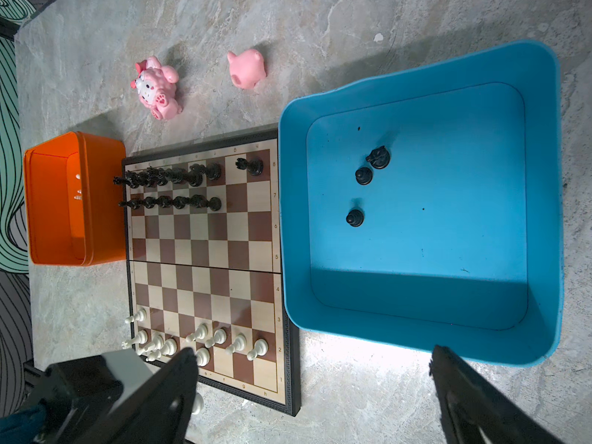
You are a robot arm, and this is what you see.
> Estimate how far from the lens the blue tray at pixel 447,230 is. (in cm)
20.2 cm
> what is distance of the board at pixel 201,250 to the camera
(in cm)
32.3 cm
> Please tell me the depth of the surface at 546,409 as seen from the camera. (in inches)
7.0 in
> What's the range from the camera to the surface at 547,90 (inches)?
5.3 in
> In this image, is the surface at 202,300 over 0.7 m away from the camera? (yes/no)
no
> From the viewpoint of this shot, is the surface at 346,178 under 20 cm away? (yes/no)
no
